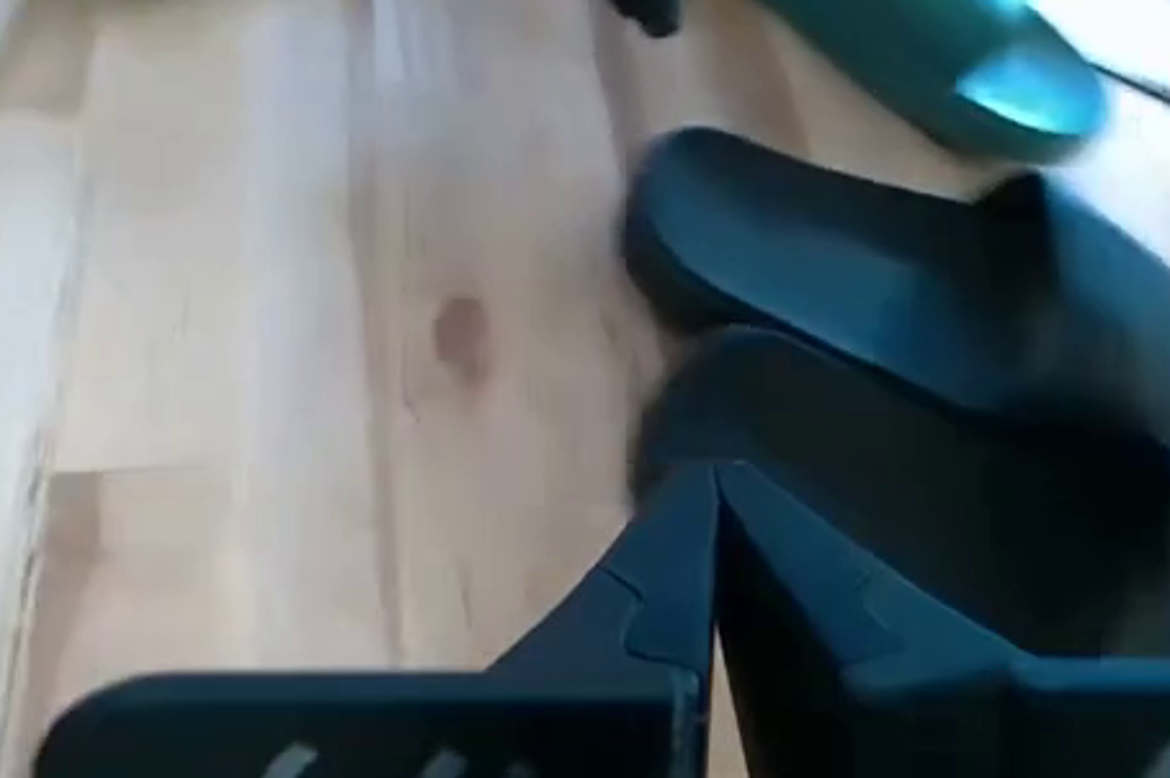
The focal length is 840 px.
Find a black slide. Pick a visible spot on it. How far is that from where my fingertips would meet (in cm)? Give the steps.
Where the fingertips would meet: pixel (724, 497), depth ≈ 10.9 cm
Black slide: pixel (1014, 513), depth ≈ 27.0 cm
Forward = object depth - fingertip depth = 27.0 - 10.9 = 16.1 cm
Right of the fingertips ≈ 10.9 cm
Down from the fingertips ≈ 3.3 cm
Straight-line distance = √(forward² + right² + down²) = √(16.1² + 10.9² + 3.3²) = 19.7 cm
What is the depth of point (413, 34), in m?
0.332
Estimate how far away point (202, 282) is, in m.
0.259
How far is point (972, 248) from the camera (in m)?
0.325
